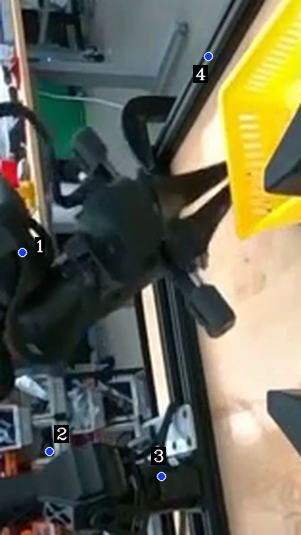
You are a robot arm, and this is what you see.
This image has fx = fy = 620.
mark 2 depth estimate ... 223.1cm
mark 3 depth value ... 63.0cm
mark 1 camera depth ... 41.6cm
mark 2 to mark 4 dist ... 190.6cm
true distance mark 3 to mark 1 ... 32.8cm
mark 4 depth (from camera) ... 59.3cm
